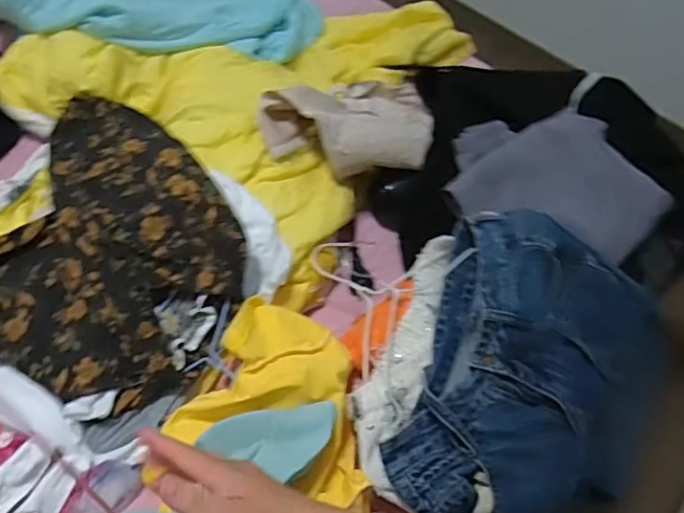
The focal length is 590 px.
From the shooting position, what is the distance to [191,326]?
0.669 metres

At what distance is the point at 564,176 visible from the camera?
85.1cm

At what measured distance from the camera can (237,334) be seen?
24.53 inches

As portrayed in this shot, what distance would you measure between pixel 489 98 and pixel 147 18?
1.724 feet

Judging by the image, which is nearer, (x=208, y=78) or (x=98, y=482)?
(x=98, y=482)

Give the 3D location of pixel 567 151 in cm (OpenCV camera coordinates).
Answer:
(31.9, -14.9, 85.4)

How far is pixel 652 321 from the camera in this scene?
2.719ft

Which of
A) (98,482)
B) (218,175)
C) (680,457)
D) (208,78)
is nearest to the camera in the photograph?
(98,482)

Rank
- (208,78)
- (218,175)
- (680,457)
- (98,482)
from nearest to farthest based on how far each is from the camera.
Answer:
(98,482) < (218,175) < (208,78) < (680,457)

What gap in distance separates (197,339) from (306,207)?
0.224 meters

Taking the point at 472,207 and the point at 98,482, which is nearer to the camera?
the point at 98,482

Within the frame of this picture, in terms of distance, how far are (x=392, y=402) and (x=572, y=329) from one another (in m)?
0.240

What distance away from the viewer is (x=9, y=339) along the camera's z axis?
66.2cm

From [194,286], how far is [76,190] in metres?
0.212

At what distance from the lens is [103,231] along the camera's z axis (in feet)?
2.277

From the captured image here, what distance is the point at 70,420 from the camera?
637 mm

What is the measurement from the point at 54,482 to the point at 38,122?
0.510m

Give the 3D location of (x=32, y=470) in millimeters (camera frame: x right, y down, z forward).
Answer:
(-335, 231, 615)

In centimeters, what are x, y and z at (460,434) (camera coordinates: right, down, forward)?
(12.1, 18.2, 61.1)

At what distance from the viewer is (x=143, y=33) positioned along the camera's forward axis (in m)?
0.821

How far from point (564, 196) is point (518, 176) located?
70 millimetres

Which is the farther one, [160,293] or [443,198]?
[443,198]

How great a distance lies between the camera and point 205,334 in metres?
0.668
